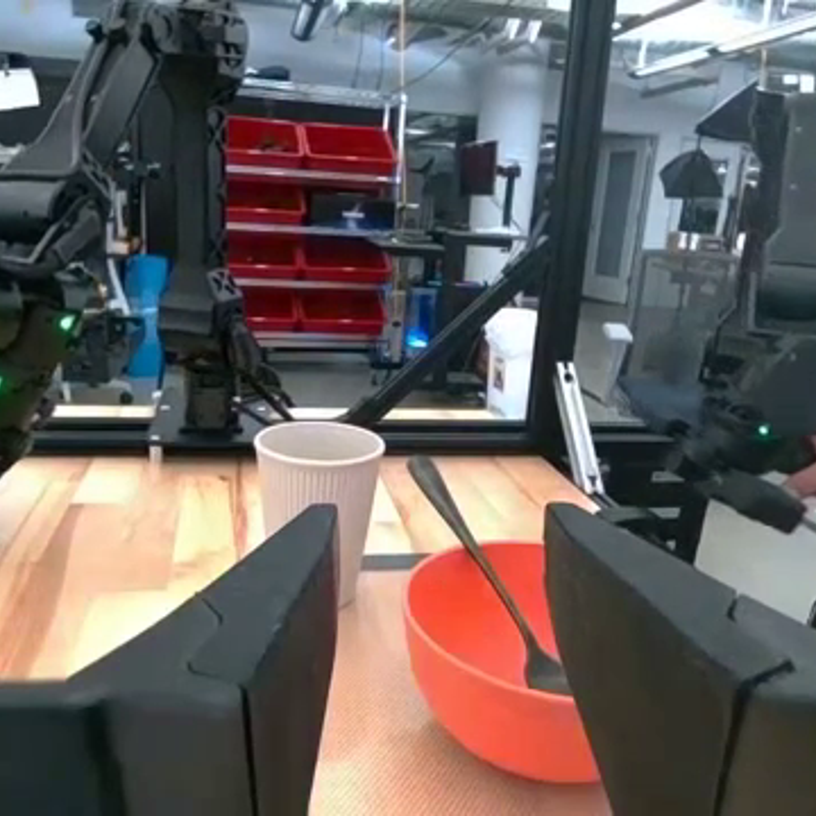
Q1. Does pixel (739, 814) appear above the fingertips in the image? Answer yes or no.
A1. No

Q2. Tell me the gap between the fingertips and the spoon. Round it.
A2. About 35 cm

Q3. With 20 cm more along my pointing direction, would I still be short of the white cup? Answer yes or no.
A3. Yes

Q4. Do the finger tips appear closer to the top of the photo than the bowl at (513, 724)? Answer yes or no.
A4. Yes

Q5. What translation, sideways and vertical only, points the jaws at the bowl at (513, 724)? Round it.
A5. Right 4 cm, then down 17 cm

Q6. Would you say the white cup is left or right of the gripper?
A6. Left

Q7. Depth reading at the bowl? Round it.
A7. About 30 cm

